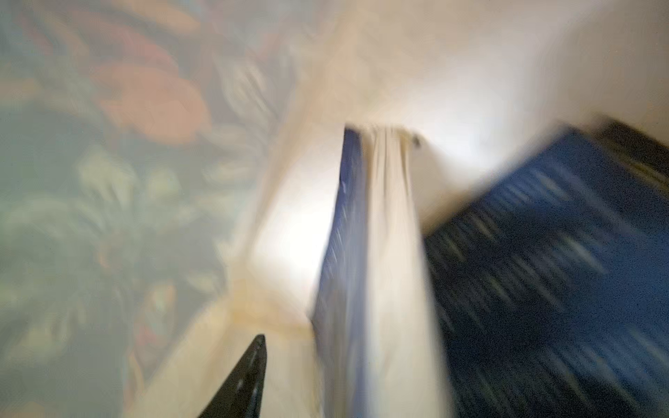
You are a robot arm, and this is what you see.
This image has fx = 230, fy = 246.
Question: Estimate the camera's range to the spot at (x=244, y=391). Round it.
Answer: Somewhere near 7 cm.

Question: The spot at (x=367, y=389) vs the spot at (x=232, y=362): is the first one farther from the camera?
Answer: no

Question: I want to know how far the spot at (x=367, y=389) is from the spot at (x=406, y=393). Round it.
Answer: It comes to 2 cm.

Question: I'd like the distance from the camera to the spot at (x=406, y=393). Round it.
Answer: Maybe 6 cm.

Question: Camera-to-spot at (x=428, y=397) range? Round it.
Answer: 7 cm.

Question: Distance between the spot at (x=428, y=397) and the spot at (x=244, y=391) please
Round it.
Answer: It comes to 6 cm.

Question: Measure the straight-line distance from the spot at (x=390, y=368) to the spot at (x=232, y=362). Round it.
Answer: Approximately 16 cm.

